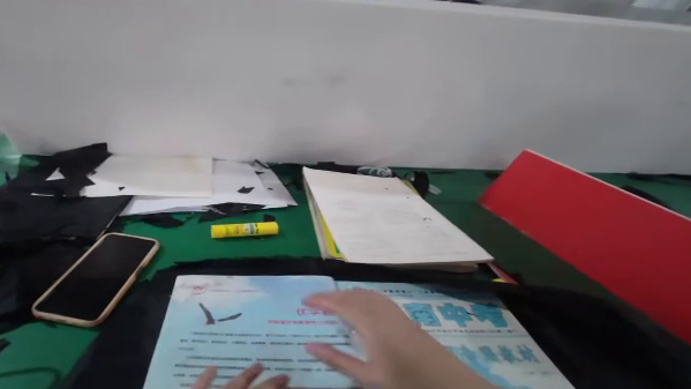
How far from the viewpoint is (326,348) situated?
294 millimetres

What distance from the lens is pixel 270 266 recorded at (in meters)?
0.450

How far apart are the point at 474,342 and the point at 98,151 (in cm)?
72.1

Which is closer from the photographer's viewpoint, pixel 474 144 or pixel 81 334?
pixel 81 334

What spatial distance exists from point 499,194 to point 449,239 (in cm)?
22.1

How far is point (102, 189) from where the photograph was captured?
1.716 ft

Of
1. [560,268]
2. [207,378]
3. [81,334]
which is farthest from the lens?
[560,268]

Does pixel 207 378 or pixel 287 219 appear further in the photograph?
pixel 287 219

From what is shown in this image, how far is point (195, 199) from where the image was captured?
0.558 m

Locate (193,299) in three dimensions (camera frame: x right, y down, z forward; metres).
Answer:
(-0.172, 0.160, 0.381)

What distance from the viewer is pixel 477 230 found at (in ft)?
2.329

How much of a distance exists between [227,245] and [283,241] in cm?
8.4

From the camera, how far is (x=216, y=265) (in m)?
0.431

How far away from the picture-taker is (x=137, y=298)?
1.195ft

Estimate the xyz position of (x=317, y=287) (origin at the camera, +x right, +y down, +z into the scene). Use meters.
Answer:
(-0.035, 0.148, 0.436)

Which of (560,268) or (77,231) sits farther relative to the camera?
(560,268)

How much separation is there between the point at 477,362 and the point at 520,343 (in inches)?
2.68

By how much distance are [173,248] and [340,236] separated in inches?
9.61

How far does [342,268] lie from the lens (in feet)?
1.591

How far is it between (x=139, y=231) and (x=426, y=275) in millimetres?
409

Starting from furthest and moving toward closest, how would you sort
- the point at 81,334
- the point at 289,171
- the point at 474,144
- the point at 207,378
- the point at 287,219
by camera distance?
the point at 474,144
the point at 289,171
the point at 287,219
the point at 81,334
the point at 207,378

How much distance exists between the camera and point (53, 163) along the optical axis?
0.570 meters

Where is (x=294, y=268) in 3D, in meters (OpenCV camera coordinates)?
(-0.066, 0.125, 0.458)
